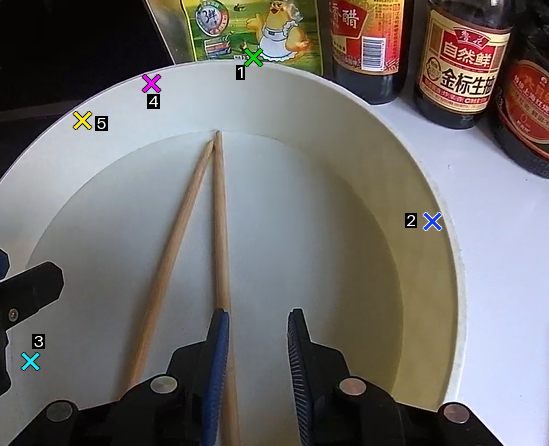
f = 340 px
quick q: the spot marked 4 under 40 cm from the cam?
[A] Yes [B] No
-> A
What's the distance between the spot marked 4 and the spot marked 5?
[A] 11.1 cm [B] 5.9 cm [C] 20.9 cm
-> B
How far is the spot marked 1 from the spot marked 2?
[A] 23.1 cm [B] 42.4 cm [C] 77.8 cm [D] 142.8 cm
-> A
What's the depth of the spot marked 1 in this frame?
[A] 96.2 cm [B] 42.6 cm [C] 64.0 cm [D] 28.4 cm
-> D
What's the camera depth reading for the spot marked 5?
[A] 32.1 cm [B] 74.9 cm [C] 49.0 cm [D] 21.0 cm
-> D
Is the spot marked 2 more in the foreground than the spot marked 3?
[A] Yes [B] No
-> A
